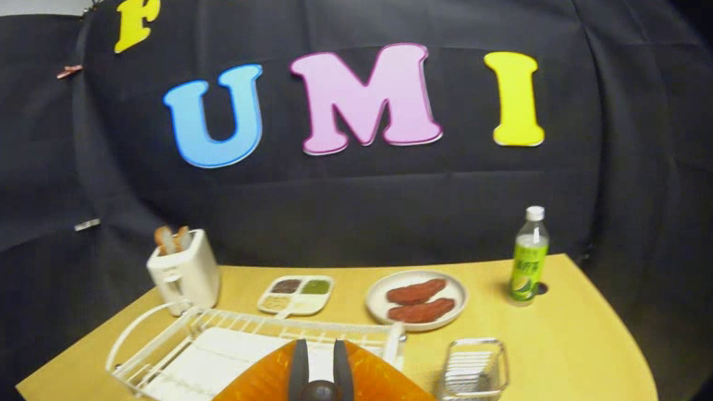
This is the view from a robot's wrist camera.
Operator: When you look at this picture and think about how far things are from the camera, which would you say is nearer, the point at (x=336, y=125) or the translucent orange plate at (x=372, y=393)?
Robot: the translucent orange plate at (x=372, y=393)
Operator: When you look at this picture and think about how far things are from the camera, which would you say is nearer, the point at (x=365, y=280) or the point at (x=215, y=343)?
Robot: the point at (x=215, y=343)
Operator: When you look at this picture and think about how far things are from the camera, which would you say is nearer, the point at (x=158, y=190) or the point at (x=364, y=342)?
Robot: the point at (x=364, y=342)
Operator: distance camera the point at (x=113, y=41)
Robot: approximately 64.7 centimetres
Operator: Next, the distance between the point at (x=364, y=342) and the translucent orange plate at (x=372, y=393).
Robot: approximately 40.1 centimetres
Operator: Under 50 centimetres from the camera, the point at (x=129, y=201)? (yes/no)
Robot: no
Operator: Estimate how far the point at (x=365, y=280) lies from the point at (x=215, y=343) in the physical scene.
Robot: approximately 36.5 centimetres
